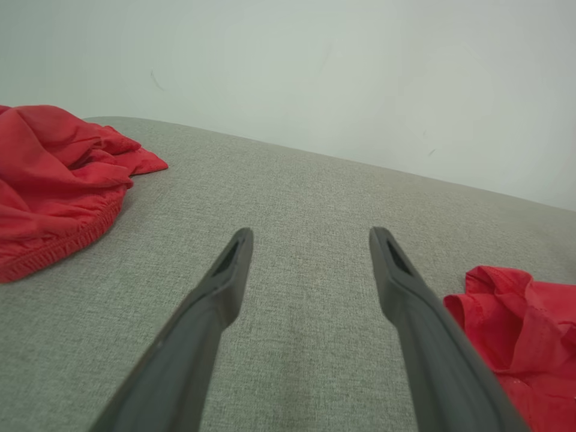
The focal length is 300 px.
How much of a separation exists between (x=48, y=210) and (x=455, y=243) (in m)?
0.318

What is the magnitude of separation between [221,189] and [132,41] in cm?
41.6

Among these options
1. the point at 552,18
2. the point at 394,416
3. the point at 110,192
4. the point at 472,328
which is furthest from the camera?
the point at 552,18

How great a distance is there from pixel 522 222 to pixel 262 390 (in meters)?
0.369

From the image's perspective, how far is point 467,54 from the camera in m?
0.476

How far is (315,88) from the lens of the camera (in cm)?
52.5

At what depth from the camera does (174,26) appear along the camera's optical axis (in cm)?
49.1

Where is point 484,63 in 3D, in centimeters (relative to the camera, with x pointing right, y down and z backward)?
(34.9, -27.2, -48.0)

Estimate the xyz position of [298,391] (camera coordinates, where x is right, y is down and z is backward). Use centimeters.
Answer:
(0.5, 9.2, -15.4)

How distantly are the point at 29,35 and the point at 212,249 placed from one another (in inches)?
23.98

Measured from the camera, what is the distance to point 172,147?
1.130 ft

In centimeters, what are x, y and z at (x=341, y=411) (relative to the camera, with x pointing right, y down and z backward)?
(2.7, 10.1, -14.9)

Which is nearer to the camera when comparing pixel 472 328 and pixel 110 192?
pixel 472 328

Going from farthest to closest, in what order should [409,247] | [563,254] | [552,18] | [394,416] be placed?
[552,18] → [563,254] → [409,247] → [394,416]

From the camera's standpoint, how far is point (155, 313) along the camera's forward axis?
0.174 metres

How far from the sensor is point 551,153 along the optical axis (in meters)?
0.552

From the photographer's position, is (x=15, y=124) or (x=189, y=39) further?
(x=189, y=39)

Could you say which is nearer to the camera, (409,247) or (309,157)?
(409,247)

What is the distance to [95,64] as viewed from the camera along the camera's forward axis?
530 mm

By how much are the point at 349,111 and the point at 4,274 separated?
0.519 m

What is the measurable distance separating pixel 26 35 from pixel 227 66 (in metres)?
0.365

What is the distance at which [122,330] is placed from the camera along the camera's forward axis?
6.51 inches

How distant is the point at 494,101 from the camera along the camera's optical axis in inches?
20.14
